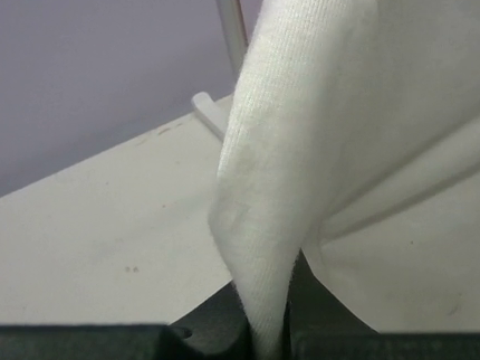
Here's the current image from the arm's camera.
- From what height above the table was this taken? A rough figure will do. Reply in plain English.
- The camera is at 17 inches.
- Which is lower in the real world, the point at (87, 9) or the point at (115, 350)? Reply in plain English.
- It's the point at (87, 9).
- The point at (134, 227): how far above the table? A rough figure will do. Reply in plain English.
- It's 0 inches up.
